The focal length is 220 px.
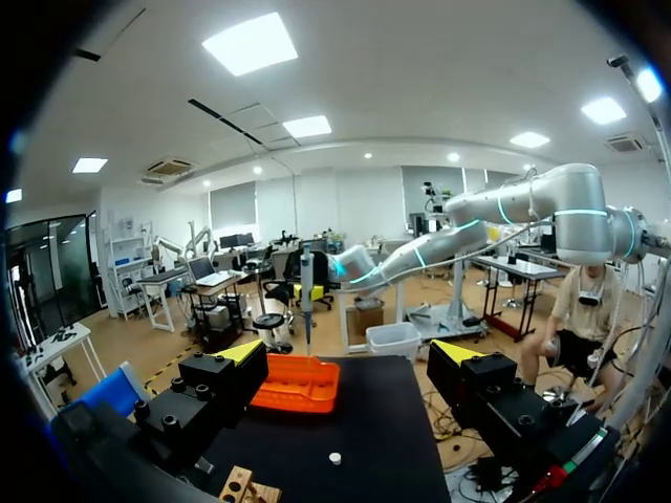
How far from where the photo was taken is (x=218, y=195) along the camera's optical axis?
5394mm

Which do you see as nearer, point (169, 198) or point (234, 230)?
point (169, 198)

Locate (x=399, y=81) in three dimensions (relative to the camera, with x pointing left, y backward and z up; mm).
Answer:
(-532, -1624, 1803)

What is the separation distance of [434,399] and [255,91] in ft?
10.094

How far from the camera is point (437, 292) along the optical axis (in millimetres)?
3445

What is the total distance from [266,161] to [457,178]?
4.526 m

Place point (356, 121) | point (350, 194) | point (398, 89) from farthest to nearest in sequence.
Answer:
1. point (350, 194)
2. point (356, 121)
3. point (398, 89)

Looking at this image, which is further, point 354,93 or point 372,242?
point 372,242

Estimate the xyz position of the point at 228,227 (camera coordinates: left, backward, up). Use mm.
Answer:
(3318, -5566, 955)

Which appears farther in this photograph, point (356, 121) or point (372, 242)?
point (372, 242)

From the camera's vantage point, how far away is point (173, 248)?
212.1 cm

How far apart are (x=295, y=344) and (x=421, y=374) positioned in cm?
129.8

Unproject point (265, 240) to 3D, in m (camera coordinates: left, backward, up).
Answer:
(2.103, -5.528, 0.560)

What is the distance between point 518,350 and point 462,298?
1582 millimetres

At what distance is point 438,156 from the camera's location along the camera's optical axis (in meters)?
4.020

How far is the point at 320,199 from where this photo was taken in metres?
5.059

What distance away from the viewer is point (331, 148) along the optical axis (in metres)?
3.498

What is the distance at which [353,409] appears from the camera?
472 millimetres

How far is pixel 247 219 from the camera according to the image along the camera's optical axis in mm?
5500

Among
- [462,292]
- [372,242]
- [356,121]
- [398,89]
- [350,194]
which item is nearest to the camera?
[398,89]

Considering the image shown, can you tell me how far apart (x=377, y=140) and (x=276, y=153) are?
177.9 cm

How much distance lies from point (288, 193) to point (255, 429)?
5479 millimetres

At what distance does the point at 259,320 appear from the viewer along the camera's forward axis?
1.995m
